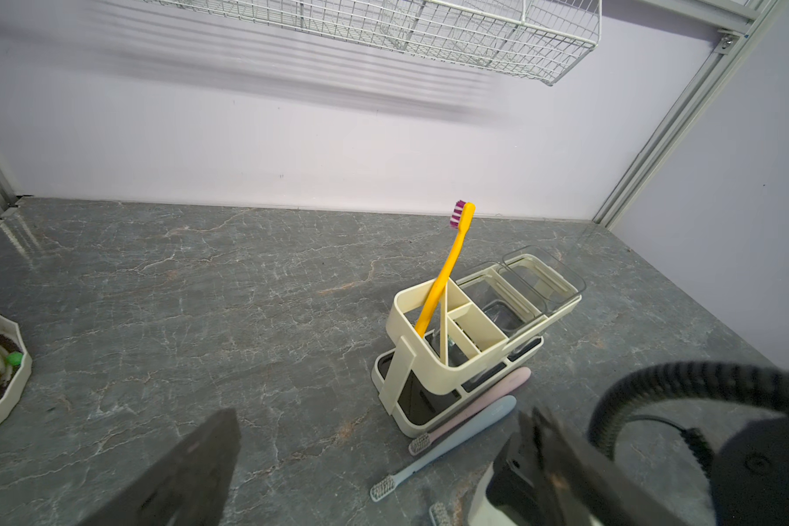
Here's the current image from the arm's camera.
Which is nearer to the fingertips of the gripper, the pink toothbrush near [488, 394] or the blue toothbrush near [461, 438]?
blue toothbrush
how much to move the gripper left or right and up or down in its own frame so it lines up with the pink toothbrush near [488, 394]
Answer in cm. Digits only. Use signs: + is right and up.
(12.8, -19.0)
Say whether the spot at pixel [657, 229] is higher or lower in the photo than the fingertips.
higher
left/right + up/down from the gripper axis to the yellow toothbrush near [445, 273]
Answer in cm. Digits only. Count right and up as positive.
(6.6, -4.8)
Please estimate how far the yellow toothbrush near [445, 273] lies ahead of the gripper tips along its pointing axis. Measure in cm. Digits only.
18.0
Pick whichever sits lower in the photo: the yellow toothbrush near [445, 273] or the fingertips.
the fingertips
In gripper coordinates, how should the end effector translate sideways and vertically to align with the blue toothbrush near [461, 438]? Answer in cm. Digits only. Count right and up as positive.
(8.6, -19.2)
